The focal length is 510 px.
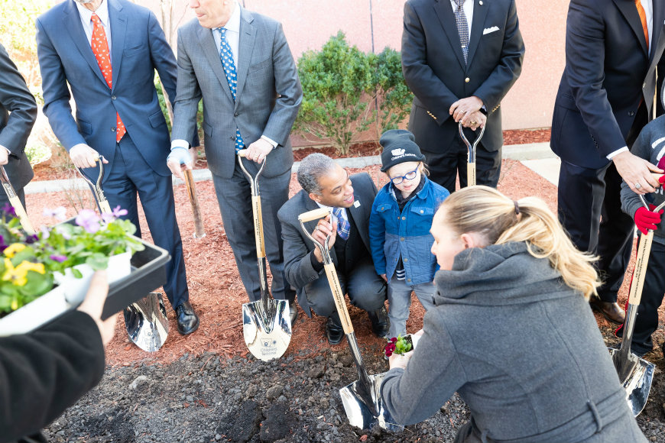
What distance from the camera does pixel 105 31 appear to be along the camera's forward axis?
302 centimetres

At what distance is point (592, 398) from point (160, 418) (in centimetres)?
214

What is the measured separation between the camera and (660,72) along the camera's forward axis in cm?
295

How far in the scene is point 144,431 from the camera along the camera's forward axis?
8.57 feet

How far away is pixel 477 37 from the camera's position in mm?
3262

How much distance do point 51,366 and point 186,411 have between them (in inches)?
68.2

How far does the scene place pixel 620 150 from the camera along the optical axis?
105 inches

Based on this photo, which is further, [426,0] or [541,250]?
[426,0]

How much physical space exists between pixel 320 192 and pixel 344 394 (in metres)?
1.03

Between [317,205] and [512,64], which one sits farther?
[512,64]

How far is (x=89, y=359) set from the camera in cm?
121

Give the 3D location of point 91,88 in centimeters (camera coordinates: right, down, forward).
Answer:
(-145, -80, 307)

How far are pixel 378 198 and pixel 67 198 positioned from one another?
4.30m

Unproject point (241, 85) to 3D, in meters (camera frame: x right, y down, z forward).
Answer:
(-0.54, -0.81, 3.04)

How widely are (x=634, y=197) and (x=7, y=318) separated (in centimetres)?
270

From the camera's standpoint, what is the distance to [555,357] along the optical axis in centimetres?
139

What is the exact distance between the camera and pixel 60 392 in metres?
1.17

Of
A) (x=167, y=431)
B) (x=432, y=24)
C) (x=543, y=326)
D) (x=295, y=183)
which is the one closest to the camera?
(x=543, y=326)

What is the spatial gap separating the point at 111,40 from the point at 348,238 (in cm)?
181

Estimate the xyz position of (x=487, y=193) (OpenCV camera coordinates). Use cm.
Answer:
(48, -9, 160)

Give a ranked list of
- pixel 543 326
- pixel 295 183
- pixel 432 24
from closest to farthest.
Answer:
pixel 543 326
pixel 432 24
pixel 295 183

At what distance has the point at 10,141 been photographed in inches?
118

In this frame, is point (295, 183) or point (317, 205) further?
point (295, 183)
